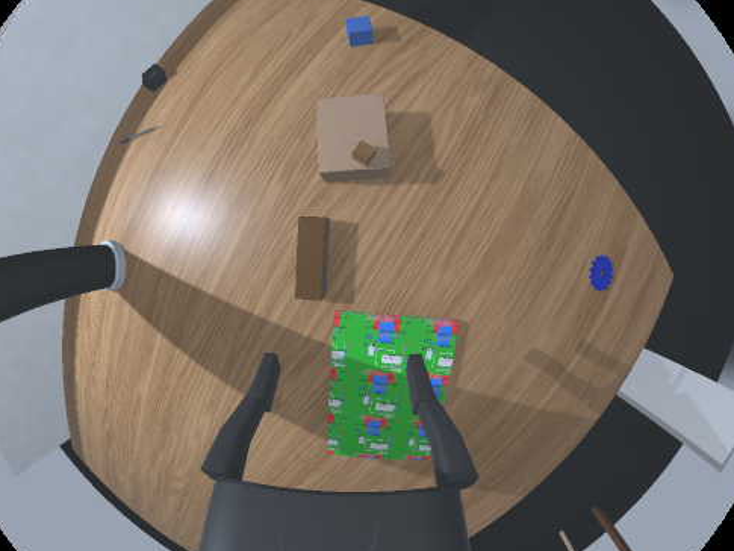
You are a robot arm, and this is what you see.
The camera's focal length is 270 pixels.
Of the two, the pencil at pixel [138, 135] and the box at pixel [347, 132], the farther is the pencil.
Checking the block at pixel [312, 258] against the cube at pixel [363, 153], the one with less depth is the cube.
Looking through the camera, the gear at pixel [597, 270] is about 12 inches away.
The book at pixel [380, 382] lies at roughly 13 inches from the camera.
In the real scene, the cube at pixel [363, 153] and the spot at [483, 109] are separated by 8 inches, point to point.
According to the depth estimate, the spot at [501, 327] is 13 inches from the camera.
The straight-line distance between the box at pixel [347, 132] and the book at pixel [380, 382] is 12 inches.
